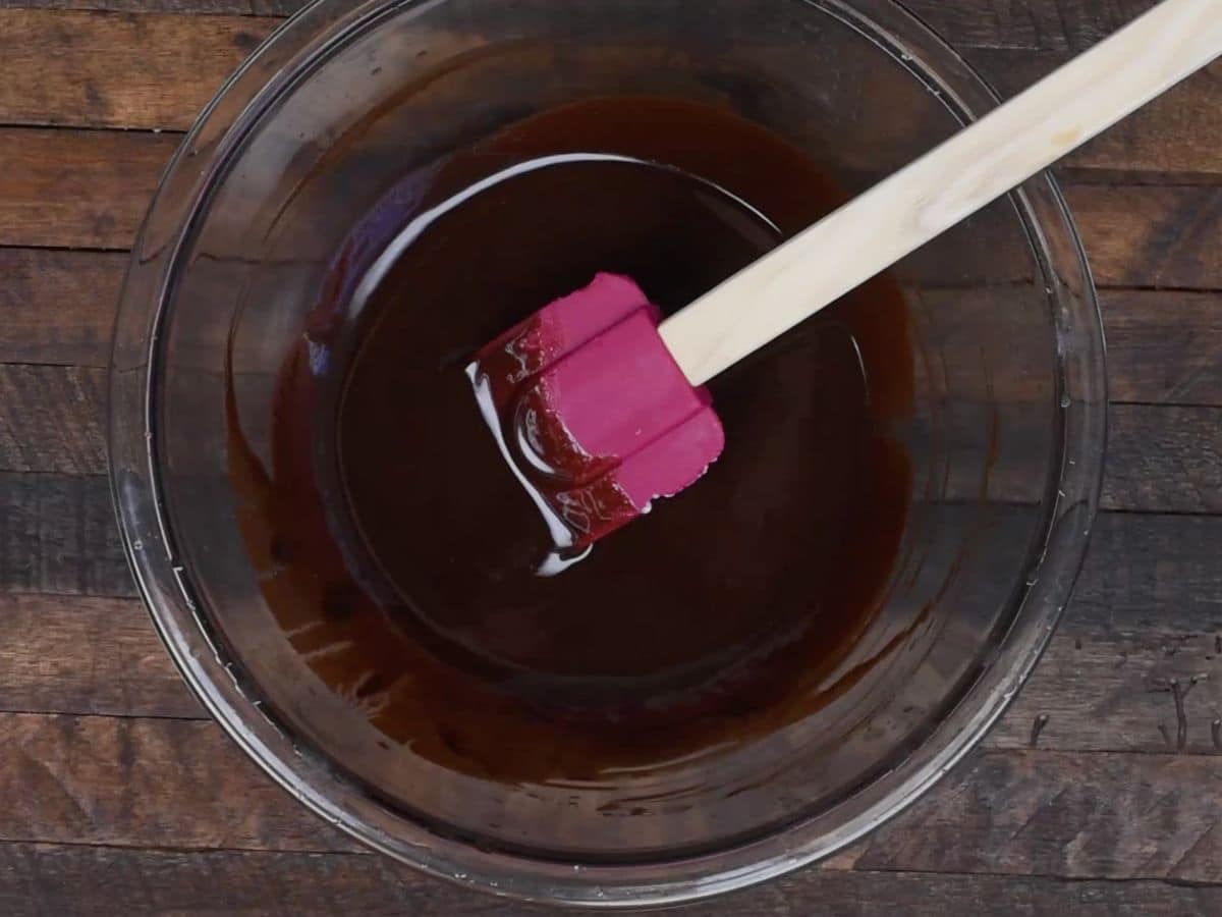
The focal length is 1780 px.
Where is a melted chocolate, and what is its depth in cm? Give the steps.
Position in the image: (476, 539)
Edges: (436, 759), (744, 123)
Size in the image = √((744 − 436)² + (759 − 123)²) = 707 px
Physical size ≈ 17.1 cm
Distance from the camera = focal length × physical size / size in the image = 1780 × 17.1 / 707 = 43.1 cm
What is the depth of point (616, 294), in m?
0.407
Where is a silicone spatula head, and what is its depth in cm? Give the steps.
Position in the image: (594, 411)
Edges: (555, 301), (633, 519)
Size in the image = √((633 − 555)² + (519 − 301)²) = 232 px
Physical size ≈ 5.3 cm
Distance from the camera = focal length × physical size / size in the image = 1780 × 5.3 / 232 = 40.7 cm
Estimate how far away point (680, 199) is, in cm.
43.5
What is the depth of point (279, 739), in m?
0.398
